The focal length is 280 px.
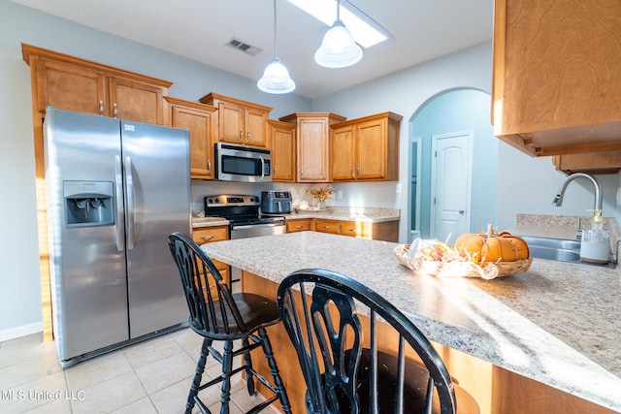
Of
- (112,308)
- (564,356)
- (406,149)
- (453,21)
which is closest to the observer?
(564,356)

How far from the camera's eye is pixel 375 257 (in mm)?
1172

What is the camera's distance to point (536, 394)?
64 centimetres

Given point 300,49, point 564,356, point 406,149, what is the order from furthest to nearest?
point 406,149, point 300,49, point 564,356

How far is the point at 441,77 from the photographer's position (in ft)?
10.5

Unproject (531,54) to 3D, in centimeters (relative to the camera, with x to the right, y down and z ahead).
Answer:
(52, -36, 66)

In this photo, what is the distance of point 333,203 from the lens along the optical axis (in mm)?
4434

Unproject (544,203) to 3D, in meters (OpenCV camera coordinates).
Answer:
(2.12, -0.04, 2.53)

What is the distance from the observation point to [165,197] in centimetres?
231

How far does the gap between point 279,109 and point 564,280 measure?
392 centimetres

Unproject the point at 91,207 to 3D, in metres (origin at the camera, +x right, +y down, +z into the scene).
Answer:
(-1.57, 0.00, 2.01)

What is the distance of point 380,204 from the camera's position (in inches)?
152

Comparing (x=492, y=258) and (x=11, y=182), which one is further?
(x=11, y=182)

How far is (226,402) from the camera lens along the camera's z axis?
114cm

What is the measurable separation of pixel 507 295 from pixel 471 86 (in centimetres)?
296

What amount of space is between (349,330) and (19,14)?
3.49 metres

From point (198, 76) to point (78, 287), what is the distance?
254 centimetres

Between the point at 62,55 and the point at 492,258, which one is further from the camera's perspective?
the point at 62,55

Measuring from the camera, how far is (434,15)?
7.96 feet

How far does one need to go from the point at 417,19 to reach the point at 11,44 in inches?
134

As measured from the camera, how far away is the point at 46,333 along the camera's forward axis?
7.45 feet

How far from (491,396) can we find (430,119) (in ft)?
16.5

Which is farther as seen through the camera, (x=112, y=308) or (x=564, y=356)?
(x=112, y=308)
